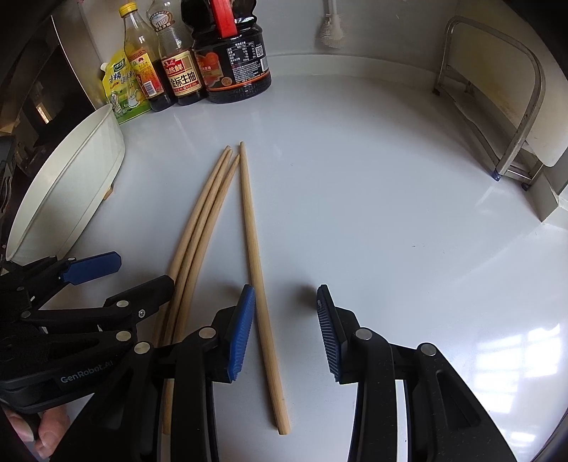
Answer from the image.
What margin of depth does pixel column 218, row 111 have over pixel column 283, row 247 in metres? Depth difference is 0.108 meters.
I need to know which of pixel column 353, row 392 and pixel column 242, row 161 is farther from the camera. Pixel column 242, row 161 sits farther back.
depth of pixel column 311, row 124
(Unit: metres) Around 0.209 meters.
